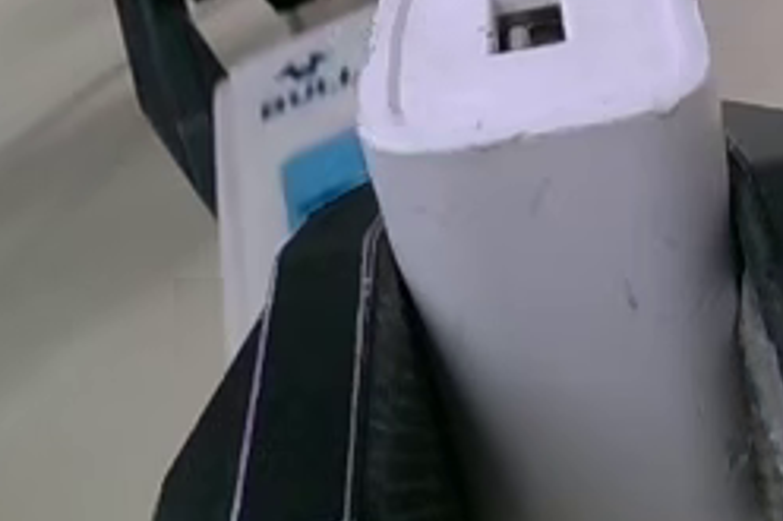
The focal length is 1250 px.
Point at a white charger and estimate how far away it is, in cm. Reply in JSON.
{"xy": [566, 254], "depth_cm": 7.3}
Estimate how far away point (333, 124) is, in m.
0.20
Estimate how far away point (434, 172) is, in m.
0.07
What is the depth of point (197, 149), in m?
0.23
